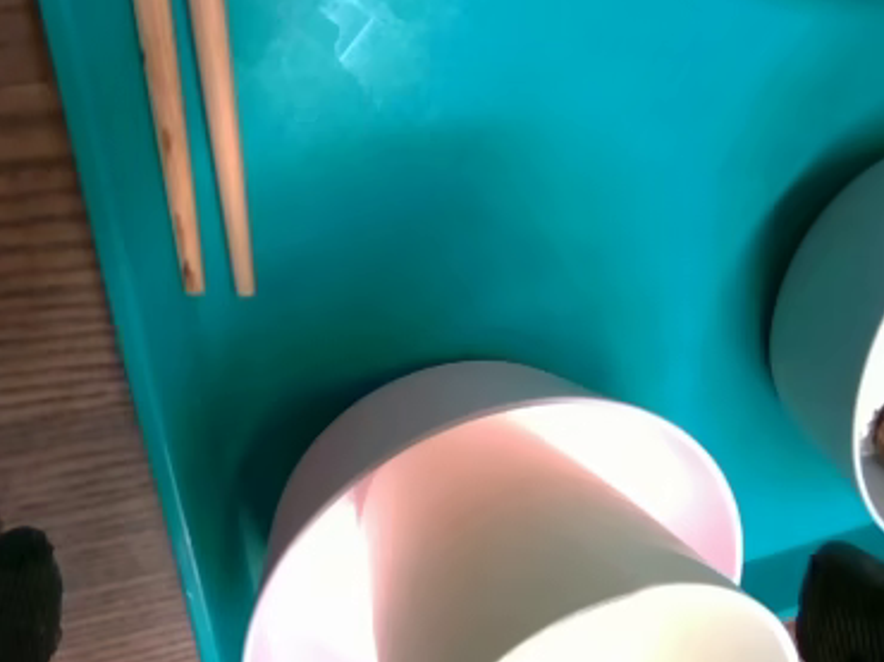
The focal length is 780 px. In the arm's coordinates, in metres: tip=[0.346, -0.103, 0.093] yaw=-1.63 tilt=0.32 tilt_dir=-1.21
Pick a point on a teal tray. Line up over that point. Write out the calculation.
Teal tray: pixel (569, 92)
Going straight down, the gripper lands at: (309, 309)
Offset right in the image ≈ 0.065 m
Offset up in the image ≈ 0.050 m
Image right, in the arm's axes = (cos(yaw), sin(yaw)) = (cos(-1.63), sin(-1.63)) = (-0.059, -0.998)
Image up, in the arm's axes = (-sin(yaw), cos(yaw)) = (0.998, -0.059)
Move = offset right · image right + offset up · image up = 0.065 · (-0.059, -0.998) + 0.050 · (0.998, -0.059) = (0.046, -0.068) m
New position = tip + move = (0.346, -0.103) + (0.046, -0.068) = (0.392, -0.171) m
Distance to move = √(0.046² + (-0.068)²) = 0.082 m
Lined up already (within 0.02 m)? 0.082 ≥ 0.02, so no
